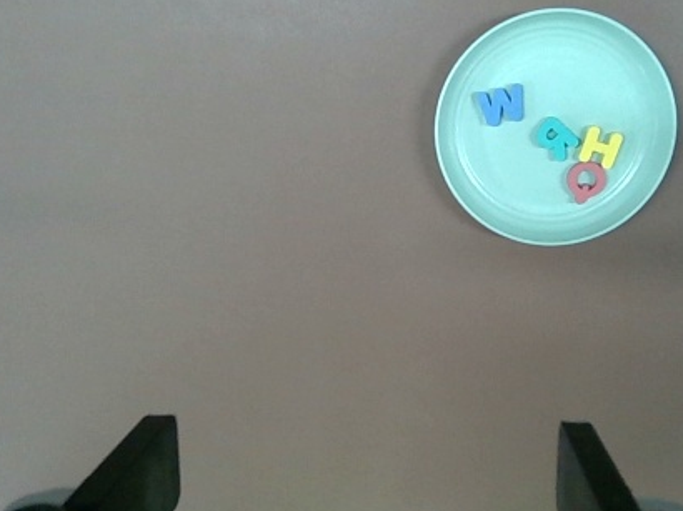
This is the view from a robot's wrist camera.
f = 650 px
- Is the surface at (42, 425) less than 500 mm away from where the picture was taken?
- nope
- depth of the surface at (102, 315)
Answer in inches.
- Close to 27.3 in.
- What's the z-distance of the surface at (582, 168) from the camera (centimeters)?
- Depth: 54.0 cm.
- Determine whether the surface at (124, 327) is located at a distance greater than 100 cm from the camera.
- nope
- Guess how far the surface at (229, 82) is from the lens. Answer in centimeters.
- Close to 58.8 cm.
